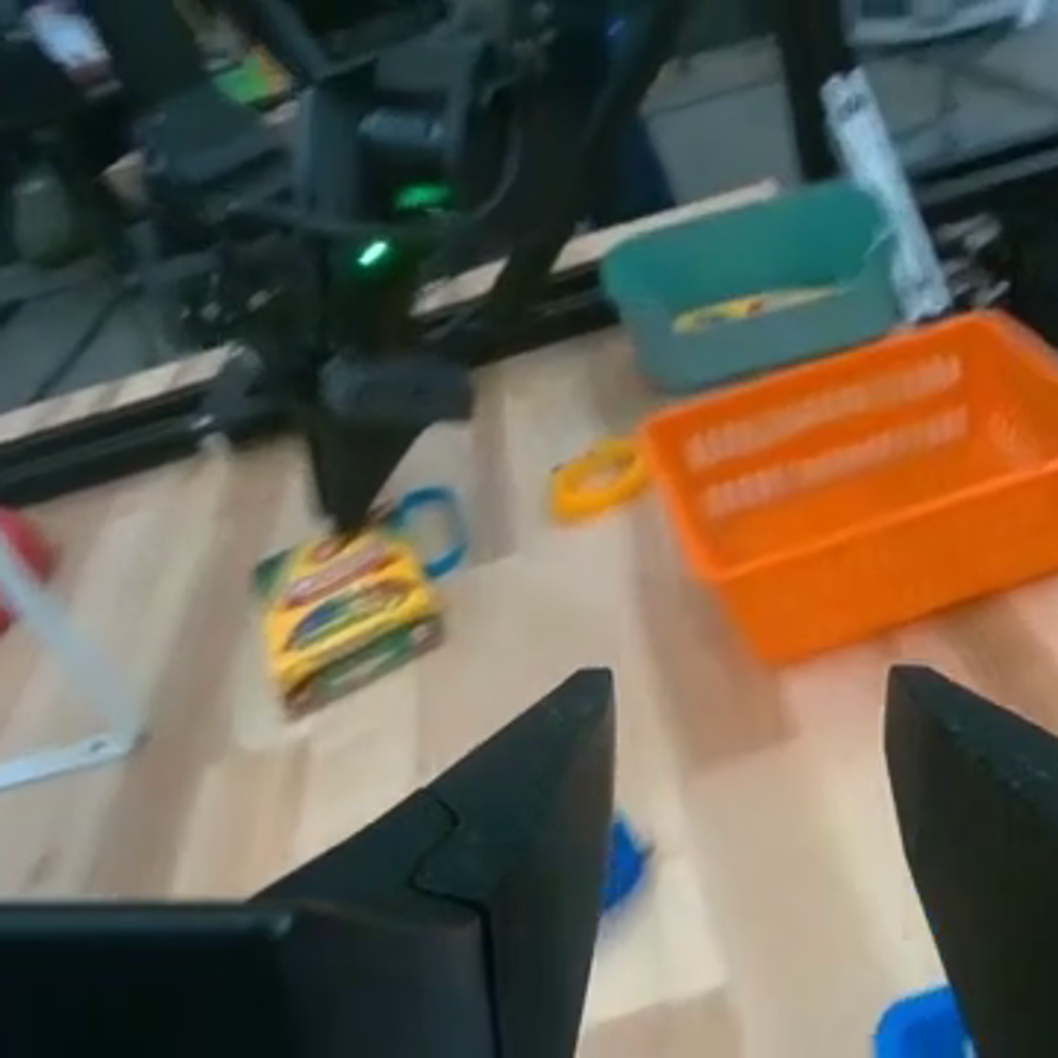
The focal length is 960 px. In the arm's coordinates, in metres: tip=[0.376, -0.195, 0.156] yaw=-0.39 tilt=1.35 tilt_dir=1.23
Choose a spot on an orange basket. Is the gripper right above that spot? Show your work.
Orange basket: pixel (886, 480)
Going straight down, the gripper lands: below the image
Offset right in the image ~ 0.051 m
Offset up in the image ~ 0.276 m
Image right, in the arm's axes = (cos(yaw), sin(yaw)) = (cos(-0.39), sin(-0.39)) = (0.925, -0.380)
Image up, in the arm's axes = (-sin(yaw), cos(yaw)) = (0.380, 0.925)
Move = offset right * image right + offset up * image up = 0.051 * (0.925, -0.380) + 0.276 * (0.380, 0.925) = (0.152, 0.236) m
Target = tip + move = (0.376, -0.195) + (0.152, 0.236) = (0.528, 0.041) m
Distance to move = sqrt(0.152**2 + 0.236**2) = 0.281 m
Lined up (within 0.02 m)? 0.281 >= 0.02, so no
